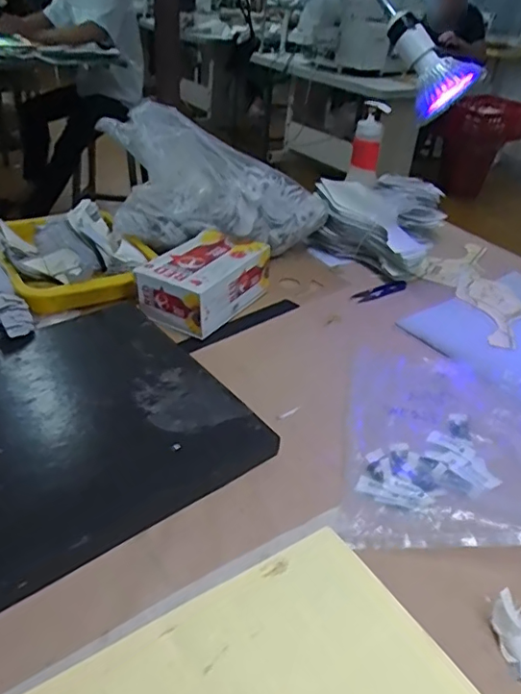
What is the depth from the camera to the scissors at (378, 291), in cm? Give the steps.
Opposite edges: (353, 299), (405, 281)
Actual span across the line of sight ~ 8.4 cm
Span in the image = sqrt((405 - 353)**2 + (299 - 281)**2) = 55 px
Focal length ~ 550 px
Distance from the camera = focal length * actual span / span in the image = 550 * 8.4 / 55 = 84.0 cm
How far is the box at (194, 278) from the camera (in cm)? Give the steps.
Opposite edges: (146, 315), (268, 246)
Actual span across the line of sight ~ 18.9 cm
Span in the image = sqrt((268 - 146)**2 + (315 - 246)**2) = 140 px
Distance from the camera = focal length * actual span / span in the image = 550 * 18.9 / 140 = 74.2 cm
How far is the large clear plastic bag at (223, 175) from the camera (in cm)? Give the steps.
Opposite edges: (97, 123), (300, 243)
Actual span across the line of sight ~ 33.5 cm
Span in the image = sqrt((300 - 97)**2 + (243 - 123)**2) = 236 px
Distance from the camera = focal length * actual span / span in the image = 550 * 33.5 / 236 = 78.1 cm
